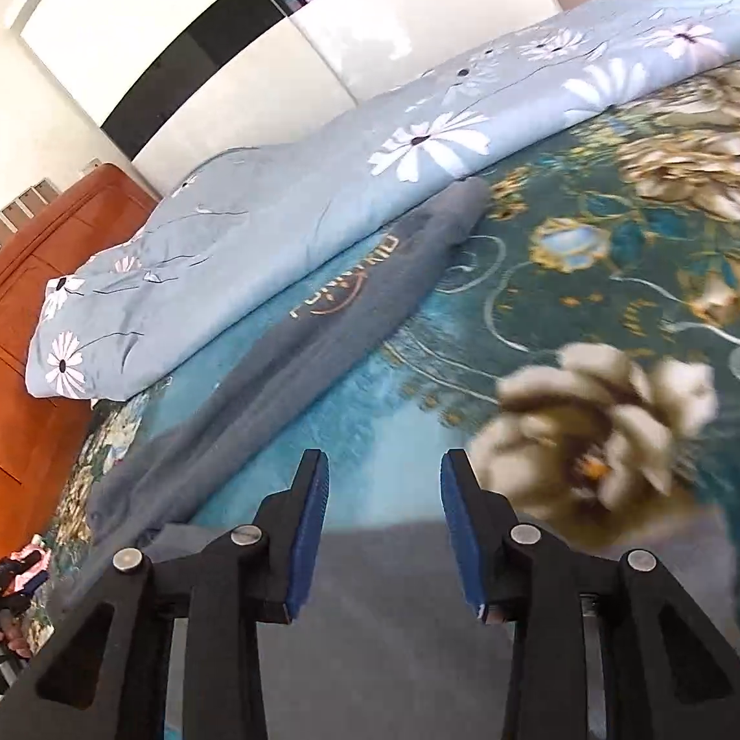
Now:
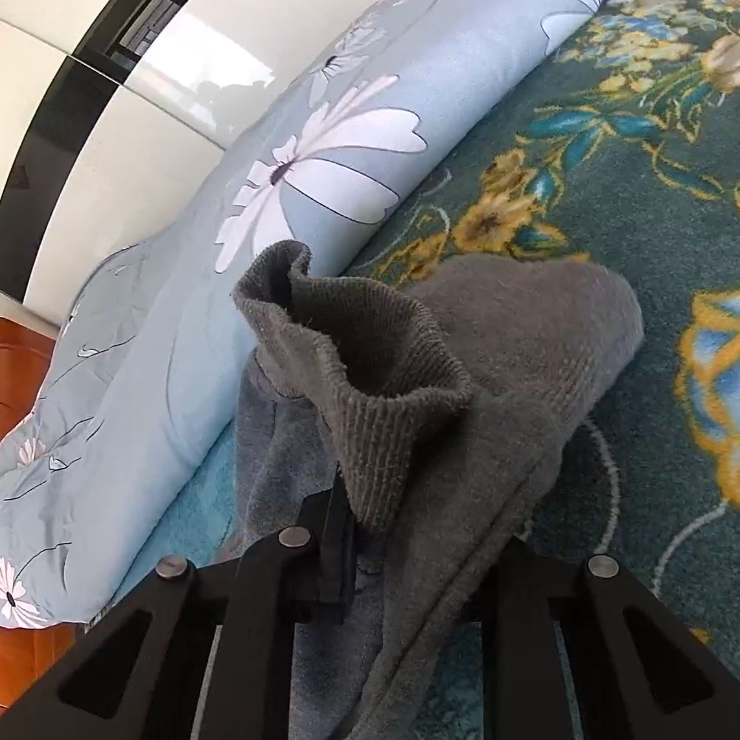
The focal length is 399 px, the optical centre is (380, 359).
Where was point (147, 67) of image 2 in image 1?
[308, 10]
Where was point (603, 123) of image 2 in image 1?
[560, 165]
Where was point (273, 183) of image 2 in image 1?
[412, 145]
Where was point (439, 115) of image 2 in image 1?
[499, 143]
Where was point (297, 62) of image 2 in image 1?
[435, 48]
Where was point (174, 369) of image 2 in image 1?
[326, 214]
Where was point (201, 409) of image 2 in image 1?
[336, 236]
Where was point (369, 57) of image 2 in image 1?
[483, 94]
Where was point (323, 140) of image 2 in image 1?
[444, 134]
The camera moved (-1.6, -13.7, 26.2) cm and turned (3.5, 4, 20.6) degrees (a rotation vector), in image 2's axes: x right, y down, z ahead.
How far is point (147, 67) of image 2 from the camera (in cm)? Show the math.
In image 1: (308, 10)
Lens distortion: too large to triangulate
Depth: about 92.8 cm
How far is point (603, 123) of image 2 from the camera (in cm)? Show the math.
In image 1: (560, 165)
Lens distortion: too large to triangulate
Depth: about 14.4 cm
